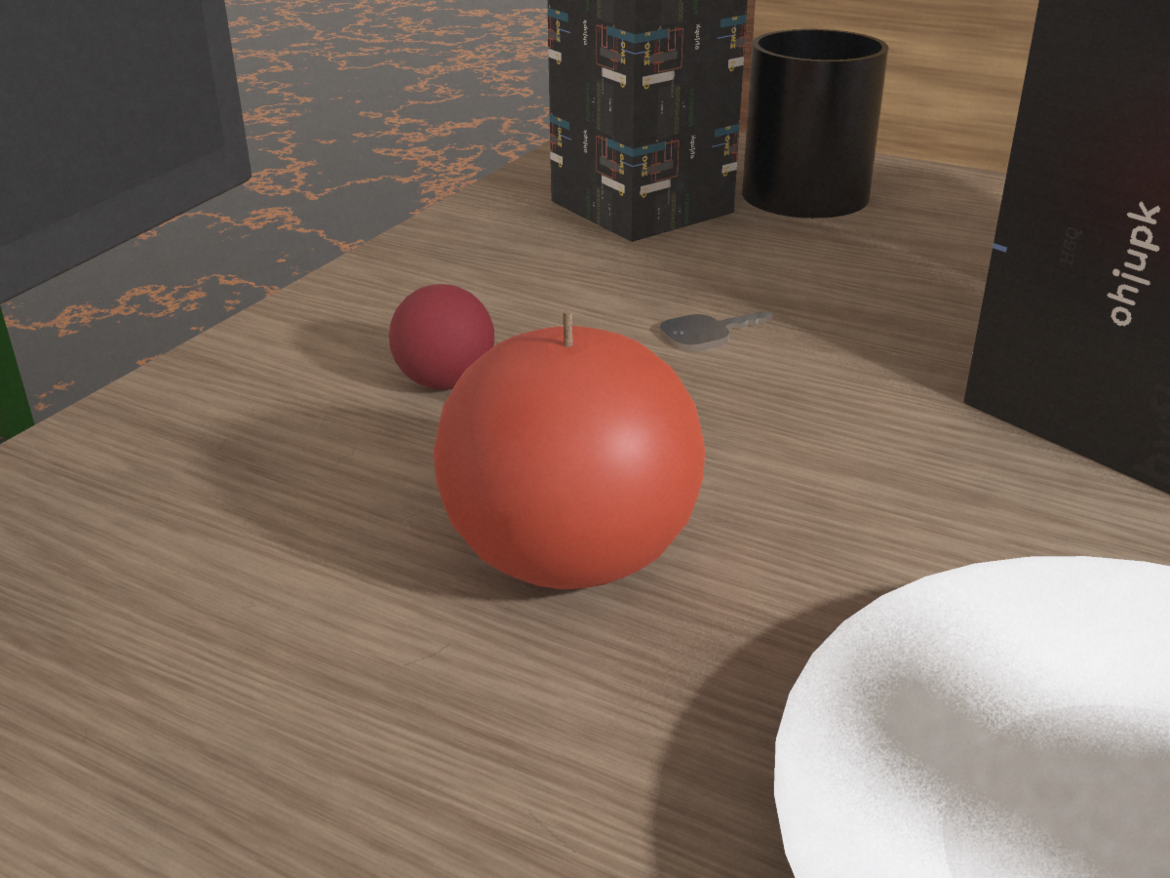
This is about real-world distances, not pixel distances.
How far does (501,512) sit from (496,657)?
0.042 meters

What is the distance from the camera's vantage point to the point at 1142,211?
367mm

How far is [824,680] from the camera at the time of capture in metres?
0.290

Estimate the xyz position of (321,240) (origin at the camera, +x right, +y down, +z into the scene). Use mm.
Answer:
(-568, -427, 2556)

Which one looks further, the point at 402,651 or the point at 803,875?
the point at 402,651

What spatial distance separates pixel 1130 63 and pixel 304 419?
0.298 m

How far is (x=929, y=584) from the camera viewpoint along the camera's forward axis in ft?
1.047

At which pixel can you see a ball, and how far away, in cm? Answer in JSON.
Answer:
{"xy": [440, 335], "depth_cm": 43.0}

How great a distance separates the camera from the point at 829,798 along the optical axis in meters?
0.263

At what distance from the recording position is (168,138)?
0.281 m

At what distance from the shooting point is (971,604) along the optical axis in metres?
0.318

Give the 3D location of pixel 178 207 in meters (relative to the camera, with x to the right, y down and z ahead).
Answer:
(-0.099, -0.057, 0.290)

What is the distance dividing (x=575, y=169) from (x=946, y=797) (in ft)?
1.308

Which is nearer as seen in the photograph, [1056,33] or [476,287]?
[1056,33]

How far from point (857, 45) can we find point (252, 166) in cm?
259.6

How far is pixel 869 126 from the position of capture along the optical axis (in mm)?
592

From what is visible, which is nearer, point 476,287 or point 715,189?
point 476,287

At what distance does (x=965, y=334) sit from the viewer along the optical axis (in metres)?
0.494
